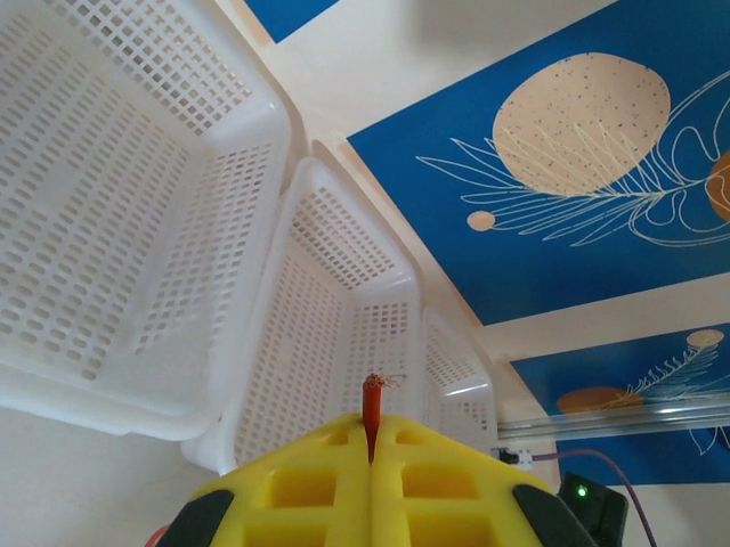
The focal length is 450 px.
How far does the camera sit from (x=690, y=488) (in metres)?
0.81

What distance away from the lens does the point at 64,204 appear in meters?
0.35

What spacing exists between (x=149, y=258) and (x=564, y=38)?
0.43 m

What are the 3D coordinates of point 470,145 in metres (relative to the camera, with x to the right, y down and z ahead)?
(0.118, -0.144, 0.505)

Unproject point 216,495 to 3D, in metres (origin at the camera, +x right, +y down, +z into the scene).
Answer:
(-0.022, 0.032, 0.064)

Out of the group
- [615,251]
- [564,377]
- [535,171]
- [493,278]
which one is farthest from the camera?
[564,377]

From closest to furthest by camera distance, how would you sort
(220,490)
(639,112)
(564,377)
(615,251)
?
(220,490)
(639,112)
(615,251)
(564,377)

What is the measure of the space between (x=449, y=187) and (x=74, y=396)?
0.45 metres

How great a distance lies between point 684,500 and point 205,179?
965 mm

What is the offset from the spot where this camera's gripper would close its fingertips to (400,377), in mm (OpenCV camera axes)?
(42, 94, 459)

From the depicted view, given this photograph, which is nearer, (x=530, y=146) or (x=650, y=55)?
(x=650, y=55)

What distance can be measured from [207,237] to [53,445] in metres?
0.19

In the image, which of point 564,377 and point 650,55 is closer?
point 650,55

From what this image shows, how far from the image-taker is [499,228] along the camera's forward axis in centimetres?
59.5

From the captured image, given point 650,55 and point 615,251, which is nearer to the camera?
point 650,55

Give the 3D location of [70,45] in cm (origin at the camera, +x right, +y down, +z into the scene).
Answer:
(-25.7, -19.8, 38.5)

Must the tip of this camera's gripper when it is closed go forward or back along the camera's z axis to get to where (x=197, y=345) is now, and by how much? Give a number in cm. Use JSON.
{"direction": "forward", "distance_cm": 24.0}

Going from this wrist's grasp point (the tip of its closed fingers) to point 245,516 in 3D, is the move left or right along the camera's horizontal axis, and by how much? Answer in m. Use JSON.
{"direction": "left", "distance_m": 0.018}

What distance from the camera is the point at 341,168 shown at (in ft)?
1.81

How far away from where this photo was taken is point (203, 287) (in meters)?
0.37

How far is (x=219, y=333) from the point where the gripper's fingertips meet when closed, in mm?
265

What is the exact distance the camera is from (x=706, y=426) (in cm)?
84.8

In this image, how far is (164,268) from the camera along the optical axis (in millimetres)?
397

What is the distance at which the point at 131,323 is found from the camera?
1.199 feet

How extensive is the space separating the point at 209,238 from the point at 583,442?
90.8cm

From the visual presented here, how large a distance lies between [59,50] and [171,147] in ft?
0.38

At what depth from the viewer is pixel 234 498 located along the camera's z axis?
0.06 metres
